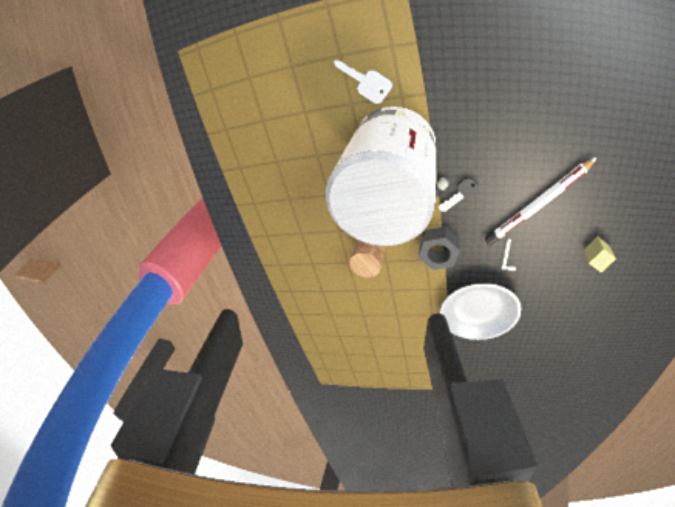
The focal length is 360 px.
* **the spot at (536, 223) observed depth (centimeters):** 33.2
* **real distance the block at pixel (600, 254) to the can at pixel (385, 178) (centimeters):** 25.8
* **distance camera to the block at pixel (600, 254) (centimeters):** 30.7
